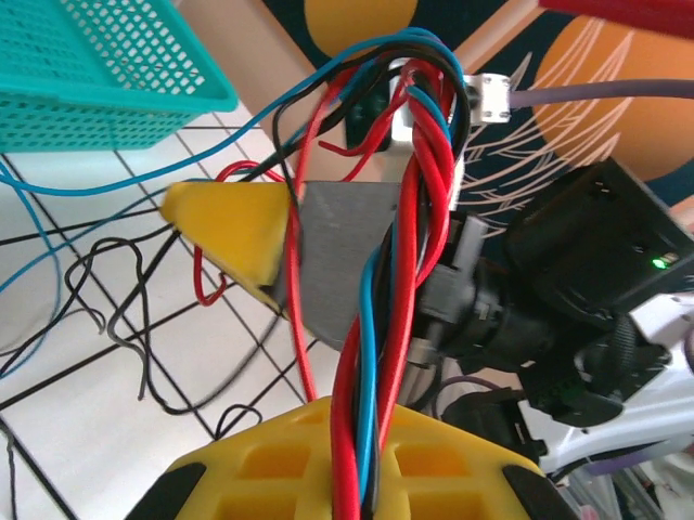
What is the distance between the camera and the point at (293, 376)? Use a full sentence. The distance from the camera to the point at (293, 376) is 420 mm.
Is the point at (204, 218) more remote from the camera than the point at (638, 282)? no
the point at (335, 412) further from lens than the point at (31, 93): no
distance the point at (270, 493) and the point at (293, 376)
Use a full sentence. The point at (270, 493) and the point at (293, 376) sit about 372 mm from each other.
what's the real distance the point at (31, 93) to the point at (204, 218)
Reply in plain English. Straight-line distance, the point at (31, 93) to the point at (204, 218): 195 mm.
